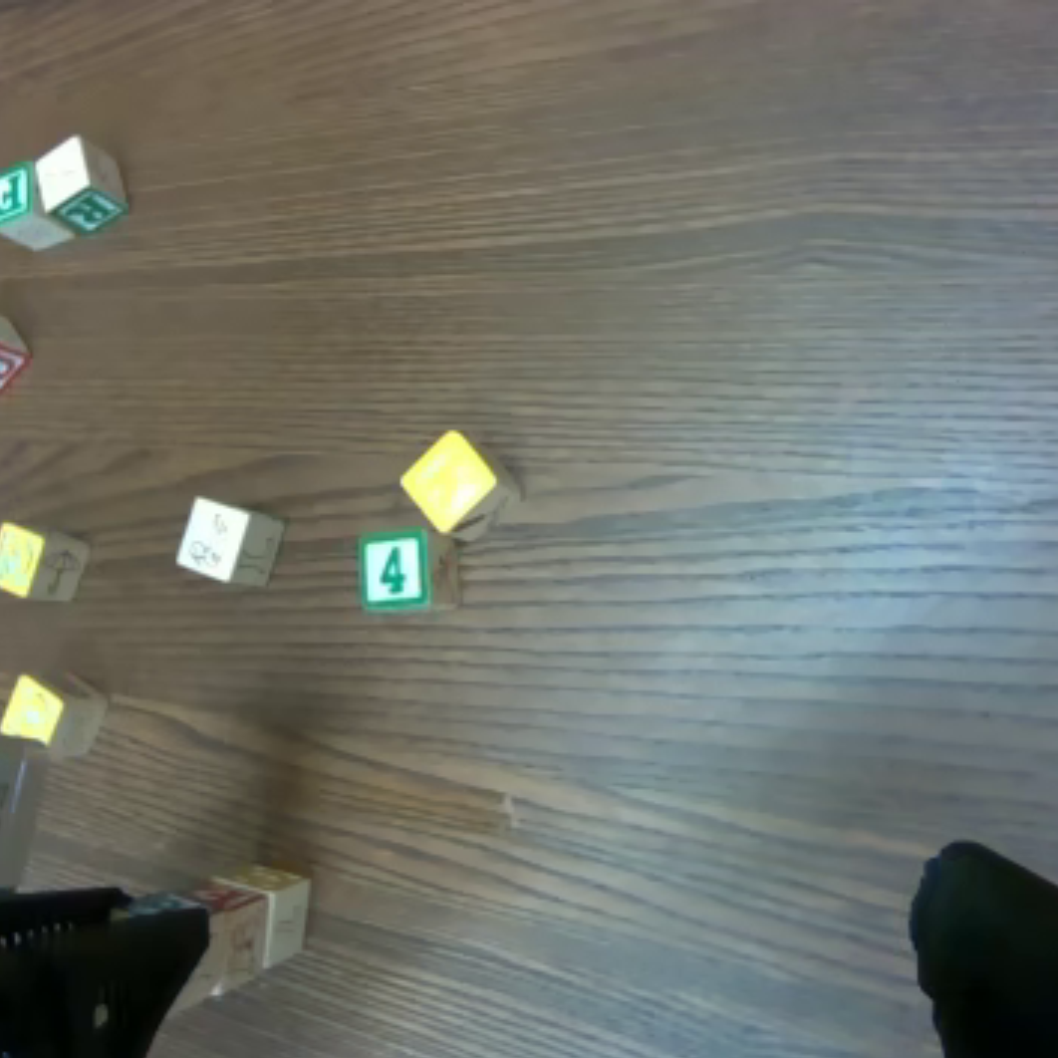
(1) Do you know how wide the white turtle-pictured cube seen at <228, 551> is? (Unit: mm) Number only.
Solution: 38
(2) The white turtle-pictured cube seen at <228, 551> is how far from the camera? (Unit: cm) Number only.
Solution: 41
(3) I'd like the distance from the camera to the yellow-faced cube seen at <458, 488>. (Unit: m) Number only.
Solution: 0.37
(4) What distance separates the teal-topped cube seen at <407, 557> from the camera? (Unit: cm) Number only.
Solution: 37
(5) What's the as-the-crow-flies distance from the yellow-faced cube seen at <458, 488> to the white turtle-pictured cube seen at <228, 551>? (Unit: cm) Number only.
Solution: 11
